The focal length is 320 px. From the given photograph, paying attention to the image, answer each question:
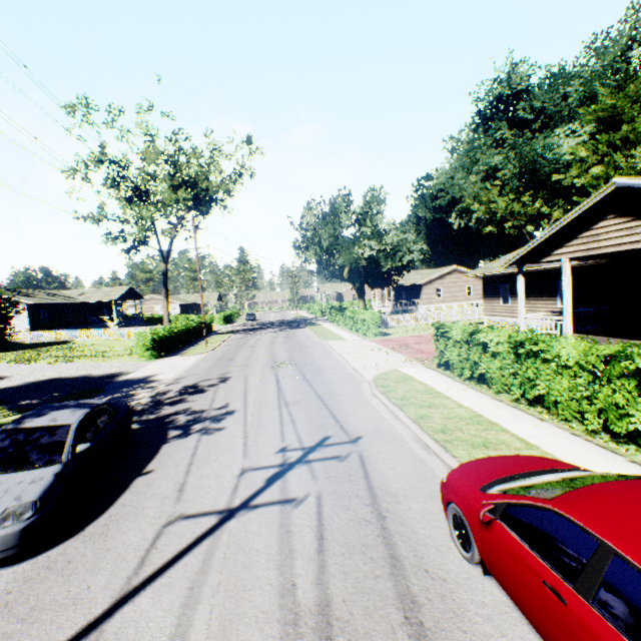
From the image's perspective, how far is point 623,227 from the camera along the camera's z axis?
10711 millimetres

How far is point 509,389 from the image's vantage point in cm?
1084

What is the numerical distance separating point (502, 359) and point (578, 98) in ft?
178

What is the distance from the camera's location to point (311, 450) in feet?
25.8

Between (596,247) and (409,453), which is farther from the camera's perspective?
(596,247)

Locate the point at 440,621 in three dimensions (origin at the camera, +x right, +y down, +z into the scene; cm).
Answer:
(135, 339, 361)

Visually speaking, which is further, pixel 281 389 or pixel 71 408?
pixel 281 389

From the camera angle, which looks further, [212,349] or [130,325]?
[130,325]

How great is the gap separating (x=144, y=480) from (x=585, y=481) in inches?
311

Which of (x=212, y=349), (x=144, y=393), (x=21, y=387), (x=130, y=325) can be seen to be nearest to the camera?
(x=144, y=393)

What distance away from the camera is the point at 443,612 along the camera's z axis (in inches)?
146

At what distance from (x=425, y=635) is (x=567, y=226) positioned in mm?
14546

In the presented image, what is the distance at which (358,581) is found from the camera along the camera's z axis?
4.19 metres

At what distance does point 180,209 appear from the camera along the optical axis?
120 feet

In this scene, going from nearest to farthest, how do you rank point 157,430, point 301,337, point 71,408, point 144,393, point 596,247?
point 71,408 → point 157,430 → point 596,247 → point 144,393 → point 301,337

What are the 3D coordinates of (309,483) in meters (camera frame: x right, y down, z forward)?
(-0.21, 3.29, 6.48)

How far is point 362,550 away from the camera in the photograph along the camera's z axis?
4.69 metres

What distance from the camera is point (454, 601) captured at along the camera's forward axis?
3.83m

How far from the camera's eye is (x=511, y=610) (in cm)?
368

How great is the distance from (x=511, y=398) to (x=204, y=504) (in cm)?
927

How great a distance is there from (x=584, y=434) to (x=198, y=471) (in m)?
8.99

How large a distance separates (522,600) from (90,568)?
5734mm

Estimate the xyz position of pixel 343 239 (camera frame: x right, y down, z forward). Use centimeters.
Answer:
(206, -738, 2934)
